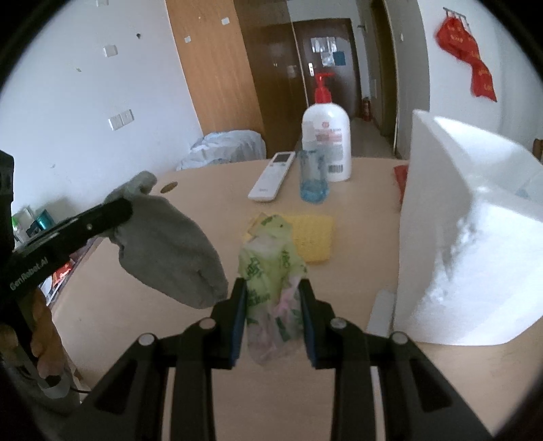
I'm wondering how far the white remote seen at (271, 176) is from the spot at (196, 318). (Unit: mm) 280 mm.
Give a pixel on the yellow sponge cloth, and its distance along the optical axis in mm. (313, 237), 255 mm
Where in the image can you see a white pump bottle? (327, 139)
